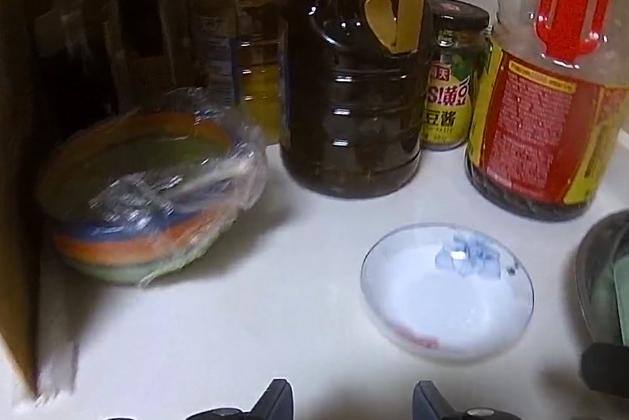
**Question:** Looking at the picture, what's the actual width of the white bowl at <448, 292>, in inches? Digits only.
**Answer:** 4.1

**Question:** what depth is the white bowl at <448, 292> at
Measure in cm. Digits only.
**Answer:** 29.9

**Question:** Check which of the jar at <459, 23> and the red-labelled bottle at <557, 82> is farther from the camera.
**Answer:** jar

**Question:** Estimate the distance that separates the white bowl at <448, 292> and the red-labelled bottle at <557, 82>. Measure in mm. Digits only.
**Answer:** 152

